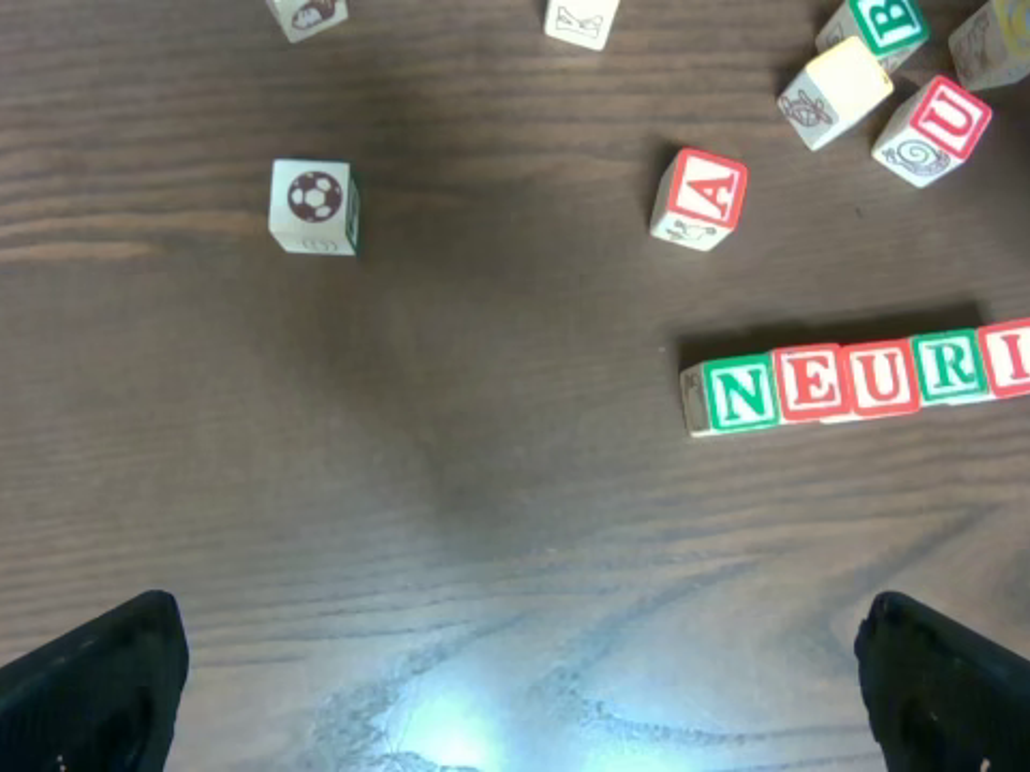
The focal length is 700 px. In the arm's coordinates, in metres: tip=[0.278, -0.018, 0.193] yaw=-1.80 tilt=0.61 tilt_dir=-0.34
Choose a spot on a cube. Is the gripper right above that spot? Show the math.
Cube: pixel (842, 84)
Going straight down, the gripper lands at: (473, 539)
Offset right in the image ≈ 0.154 m
Offset up in the image ≈ 0.195 m
Image right, in the arm's axes = (cos(yaw), sin(yaw)) = (cos(-1.80), sin(-1.80)) = (-0.227, -0.974)
Image up, in the arm's axes = (-sin(yaw), cos(yaw)) = (0.974, -0.227)
Move = offset right * image right + offset up * image up = 0.154 * (-0.227, -0.974) + 0.195 * (0.974, -0.227) = (0.155, -0.194) m
Target = tip + move = (0.278, -0.018) + (0.155, -0.194) = (0.433, -0.212) m
Length of the move = sqrt(0.155^2 + (-0.194)^2) = 0.248 m
Lined up (within 0.02 m)? 0.248 >= 0.02, so no
